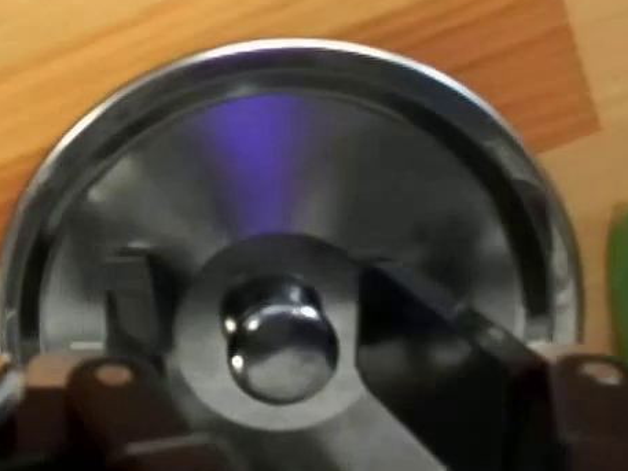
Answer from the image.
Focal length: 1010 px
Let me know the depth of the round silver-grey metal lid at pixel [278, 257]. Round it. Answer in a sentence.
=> The camera sees the round silver-grey metal lid at pixel [278, 257] at a depth of 17 cm.
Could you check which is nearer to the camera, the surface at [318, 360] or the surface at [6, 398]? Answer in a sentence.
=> Between the surface at [318, 360] and the surface at [6, 398], the one that comes first in depth is the surface at [6, 398].
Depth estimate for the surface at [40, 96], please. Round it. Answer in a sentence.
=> The camera's distance to the surface at [40, 96] comes out to 16 cm.
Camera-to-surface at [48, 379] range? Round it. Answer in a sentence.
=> In this image, the depth of the surface at [48, 379] is roughly 12 cm.
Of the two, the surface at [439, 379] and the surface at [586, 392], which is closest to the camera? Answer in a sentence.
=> Of the surface at [439, 379] and the surface at [586, 392], the shallower in depth is the surface at [586, 392].
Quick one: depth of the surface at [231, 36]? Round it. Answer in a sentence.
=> From where the picture was taken, the surface at [231, 36] is about 16 cm away.
